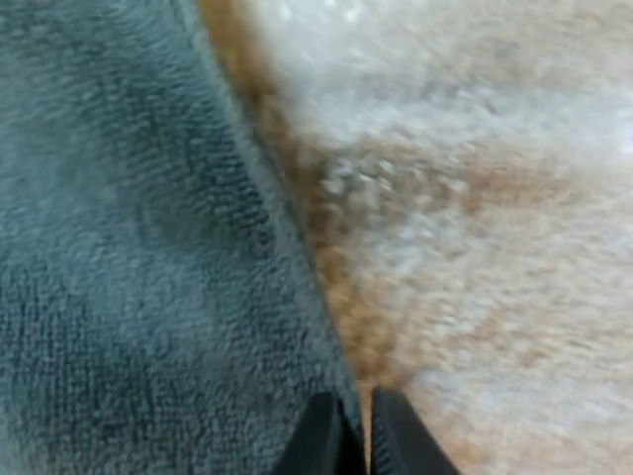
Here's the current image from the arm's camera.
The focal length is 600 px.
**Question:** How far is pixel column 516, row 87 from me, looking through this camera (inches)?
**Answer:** approximately 5.3 in

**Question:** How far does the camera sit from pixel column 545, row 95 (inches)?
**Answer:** approximately 5.3 in

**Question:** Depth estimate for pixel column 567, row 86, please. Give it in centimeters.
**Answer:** approximately 13.5 cm

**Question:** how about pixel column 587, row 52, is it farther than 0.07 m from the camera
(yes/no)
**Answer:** yes

